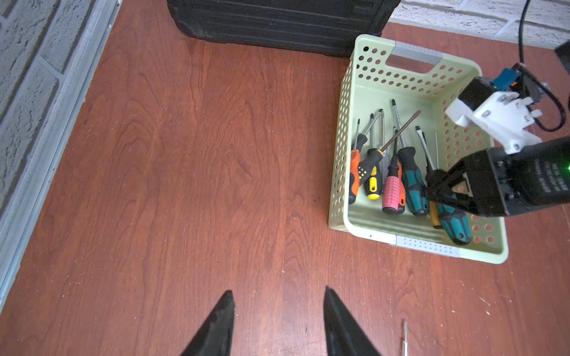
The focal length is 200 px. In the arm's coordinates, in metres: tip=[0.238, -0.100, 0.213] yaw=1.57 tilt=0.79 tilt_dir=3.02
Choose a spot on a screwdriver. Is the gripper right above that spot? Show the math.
Screwdriver: at (414, 186)
Spot straight below the gripper: (264, 264)
Offset right in the picture ≈ 0.234 m
Offset up in the picture ≈ 0.108 m
Picture right, in the arm's axes = (cos(yaw), sin(yaw)) = (cos(1.57), sin(1.57)) = (0.001, 1.000)
Picture up, in the arm's axes = (-sin(yaw), cos(yaw)) = (-1.000, 0.001)
Move = offset right × picture right + offset up × picture up = 0.234 × (0.001, 1.000) + 0.108 × (-1.000, 0.001) = (-0.108, 0.234) m
Goal = tip + move = (0.238, -0.100) + (-0.108, 0.234) = (0.130, 0.134) m
Distance to move = √((-0.108)² + 0.234²) = 0.258 m
Lined up (within 0.02 m)? 0.258 ≥ 0.02, so no
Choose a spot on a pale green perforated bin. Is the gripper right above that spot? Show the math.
Pale green perforated bin: at (375, 83)
Spot straight below the gripper: (264, 264)
Offset right in the picture ≈ 0.208 m
Offset up in the picture ≈ 0.310 m
Picture right, in the arm's axes = (cos(yaw), sin(yaw)) = (cos(1.57), sin(1.57)) = (0.001, 1.000)
Picture up, in the arm's axes = (-sin(yaw), cos(yaw)) = (-1.000, 0.001)
Move = offset right × picture right + offset up × picture up = 0.208 × (0.001, 1.000) + 0.310 × (-1.000, 0.001) = (-0.310, 0.208) m
Goal = tip + move = (0.238, -0.100) + (-0.310, 0.208) = (-0.072, 0.108) m
Distance to move = √((-0.310)² + 0.208²) = 0.373 m
Lined up (within 0.02 m)? 0.373 ≥ 0.02, so no
